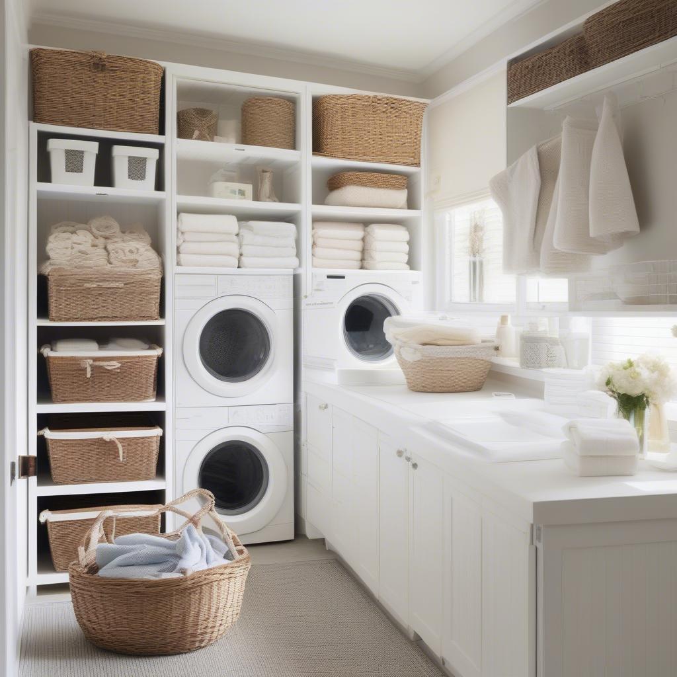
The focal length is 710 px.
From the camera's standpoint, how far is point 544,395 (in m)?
2.71

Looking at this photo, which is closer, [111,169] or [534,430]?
[534,430]

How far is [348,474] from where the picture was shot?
3.00m

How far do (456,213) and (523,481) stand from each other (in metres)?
2.35

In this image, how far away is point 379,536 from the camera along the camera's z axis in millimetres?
2658

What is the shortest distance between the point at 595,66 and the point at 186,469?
241 cm

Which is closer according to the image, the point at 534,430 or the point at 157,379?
the point at 534,430

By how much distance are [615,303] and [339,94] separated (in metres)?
2.06

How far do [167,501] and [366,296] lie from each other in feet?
4.72

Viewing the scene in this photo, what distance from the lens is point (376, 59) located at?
3879 millimetres

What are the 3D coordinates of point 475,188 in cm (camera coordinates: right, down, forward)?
(67, -73, 345)

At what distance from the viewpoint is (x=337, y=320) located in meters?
3.61

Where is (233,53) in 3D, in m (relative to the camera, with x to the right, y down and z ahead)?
(-0.55, -1.50, 3.73)

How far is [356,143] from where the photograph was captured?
363 cm

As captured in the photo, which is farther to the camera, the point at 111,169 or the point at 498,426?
the point at 111,169

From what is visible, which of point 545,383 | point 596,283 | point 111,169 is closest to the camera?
point 596,283

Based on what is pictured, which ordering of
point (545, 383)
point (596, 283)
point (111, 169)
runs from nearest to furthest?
point (596, 283)
point (545, 383)
point (111, 169)

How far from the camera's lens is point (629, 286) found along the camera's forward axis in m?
2.05

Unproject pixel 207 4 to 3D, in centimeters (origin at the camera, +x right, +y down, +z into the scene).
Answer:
(-59, -151, 319)

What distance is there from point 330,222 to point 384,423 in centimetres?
154

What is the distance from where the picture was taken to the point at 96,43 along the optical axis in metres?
3.48

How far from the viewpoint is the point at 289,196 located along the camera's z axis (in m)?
3.80

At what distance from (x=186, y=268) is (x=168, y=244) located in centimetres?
14
